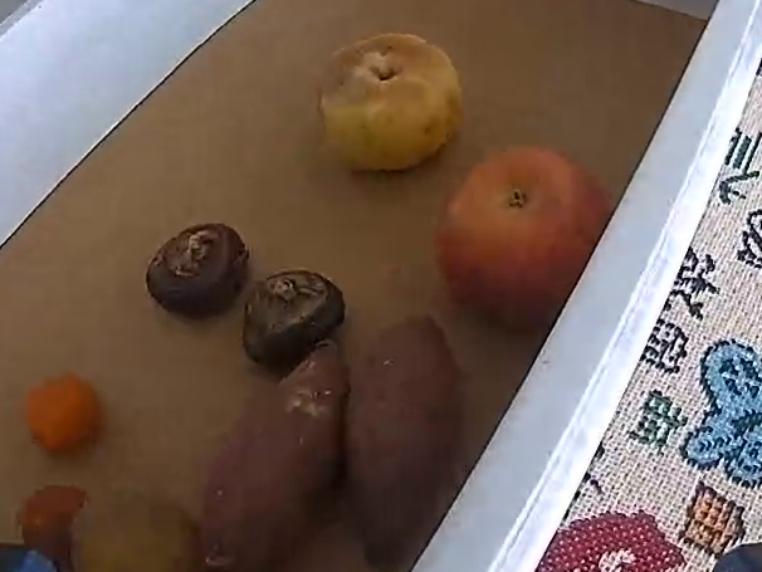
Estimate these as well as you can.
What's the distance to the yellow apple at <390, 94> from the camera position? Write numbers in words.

thirty-two centimetres

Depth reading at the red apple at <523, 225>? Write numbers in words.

twenty-seven centimetres

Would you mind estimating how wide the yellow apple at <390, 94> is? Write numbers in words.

six centimetres

